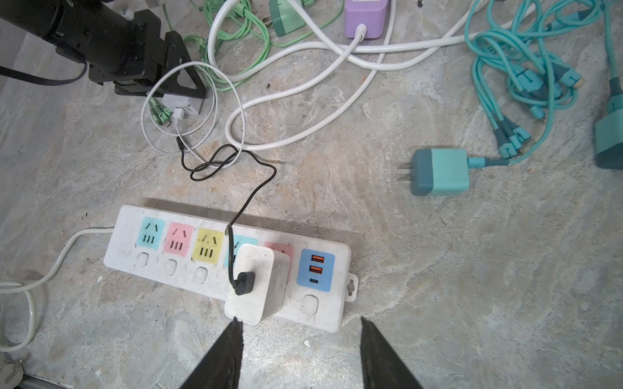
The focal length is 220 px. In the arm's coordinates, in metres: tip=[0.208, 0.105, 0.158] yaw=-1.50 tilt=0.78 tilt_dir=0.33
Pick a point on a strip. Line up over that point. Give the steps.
Strip: at (117, 249)
Going straight down, the gripper lands at: (328, 303)
Gap right in the image ≈ -0.264 m
Gap up in the image ≈ 0.056 m
Image right, in the arm's axes = (cos(yaw), sin(yaw)) = (cos(-1.50), sin(-1.50)) = (0.071, -0.997)
Image up, in the arm's axes = (-sin(yaw), cos(yaw)) = (0.997, 0.071)
Move = gap right × image right + gap up × image up = -0.264 × (0.071, -0.997) + 0.056 × (0.997, 0.071) = (0.037, 0.267) m
Goal = tip + move = (0.208, 0.105) + (0.037, 0.267) = (0.245, 0.372) m
Distance to move = √(0.037² + 0.267²) = 0.270 m
Lined up before moving (within 0.02 m)? 0.270 ≥ 0.02, so no
